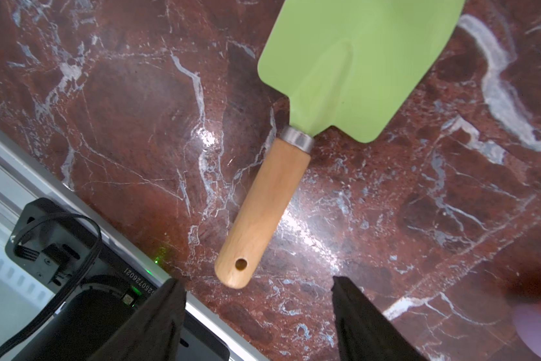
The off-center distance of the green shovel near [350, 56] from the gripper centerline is 5 centimeters right.
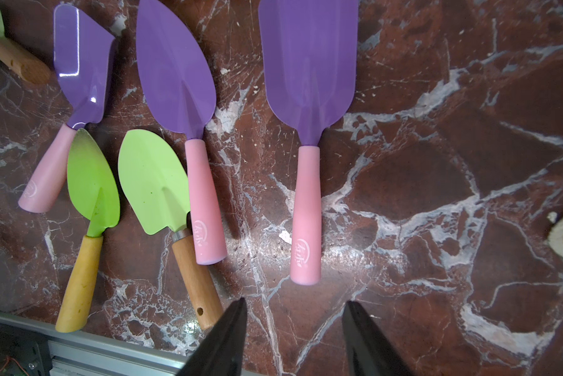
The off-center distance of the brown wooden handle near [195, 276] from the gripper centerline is 9 centimeters left.
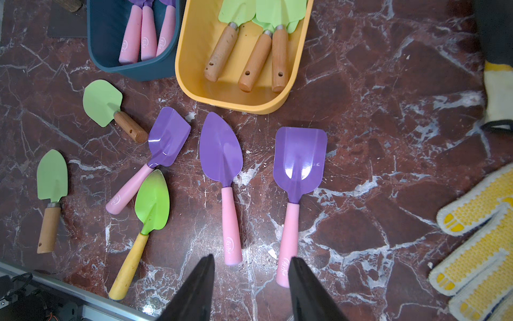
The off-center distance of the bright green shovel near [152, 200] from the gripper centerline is 18 centimeters left.
